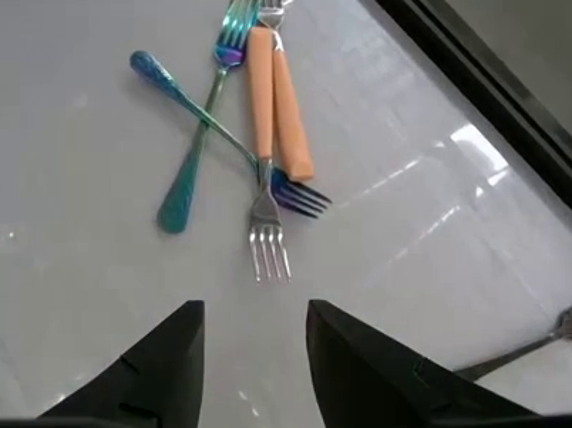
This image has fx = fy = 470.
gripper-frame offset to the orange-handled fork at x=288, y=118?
The gripper should go 0.035 metres right, 0.024 metres up and 0.250 metres forward.

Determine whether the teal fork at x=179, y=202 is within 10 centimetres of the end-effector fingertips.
No.

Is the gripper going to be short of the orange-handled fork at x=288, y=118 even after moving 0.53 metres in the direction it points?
No.

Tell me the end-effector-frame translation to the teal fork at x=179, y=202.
Using the gripper's own axes, the move from the fingertips to the teal fork at x=179, y=202 is 0.040 metres left, 0.027 metres down and 0.208 metres forward.

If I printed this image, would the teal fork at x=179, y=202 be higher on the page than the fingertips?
Yes.

